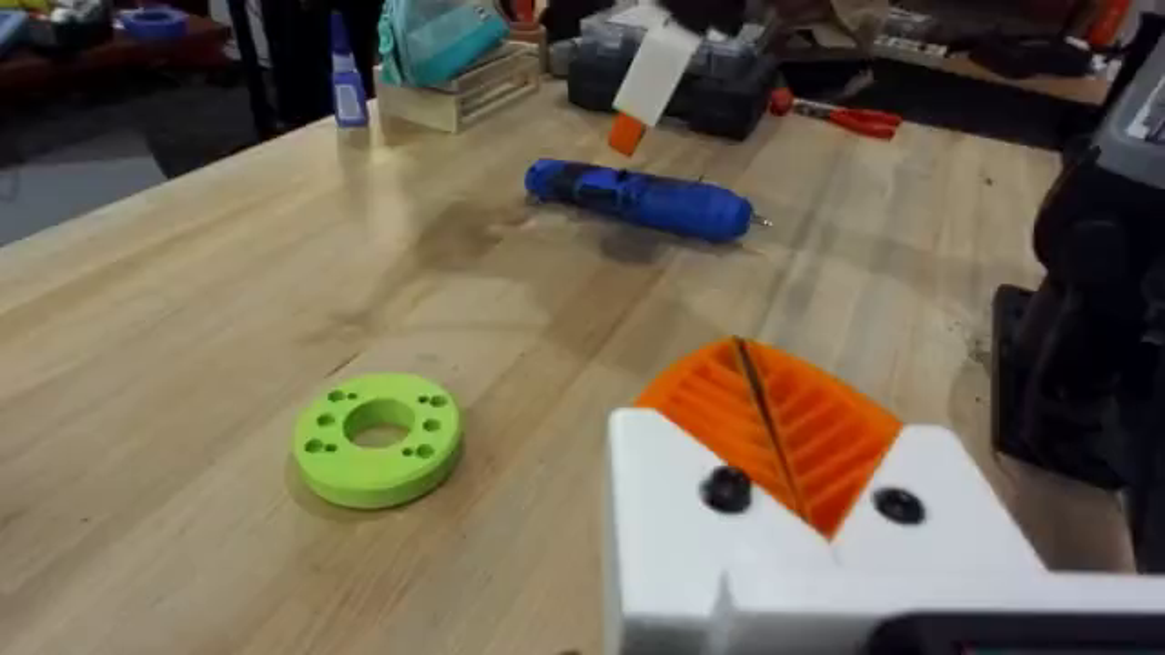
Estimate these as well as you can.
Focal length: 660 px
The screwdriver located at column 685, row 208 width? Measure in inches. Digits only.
1.7
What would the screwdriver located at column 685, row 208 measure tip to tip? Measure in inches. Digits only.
9.0
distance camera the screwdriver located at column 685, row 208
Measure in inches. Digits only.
22.2
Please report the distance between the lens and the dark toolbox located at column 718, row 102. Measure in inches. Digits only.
30.0
